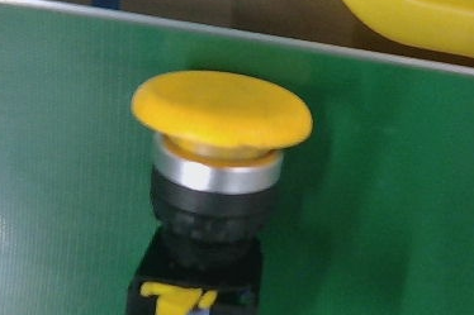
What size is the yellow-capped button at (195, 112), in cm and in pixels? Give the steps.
True span ~ 4.0 cm
Endpoints: (132, 106), (310, 124)
Apparent span = sqrt((310 - 132)**2 + (124 - 106)**2) = 179 px
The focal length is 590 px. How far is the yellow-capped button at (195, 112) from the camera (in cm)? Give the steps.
Depth = focal length * true span / apparent span = 590 * 4.0 / 179 = 13.2 cm
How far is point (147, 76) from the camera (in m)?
0.146
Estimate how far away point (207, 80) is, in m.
0.140
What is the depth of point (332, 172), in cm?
15.1
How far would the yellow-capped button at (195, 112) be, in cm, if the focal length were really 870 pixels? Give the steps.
Depth = focal length * true span / apparent span = 870 * 4.0 / 179 = 19.4 cm
